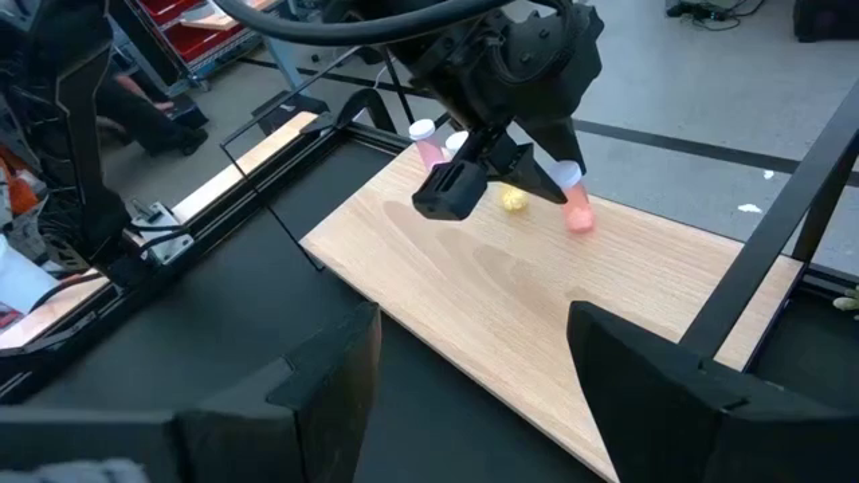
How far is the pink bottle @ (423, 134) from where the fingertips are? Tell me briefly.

About 357 millimetres from the pink bottle @ (423, 134).

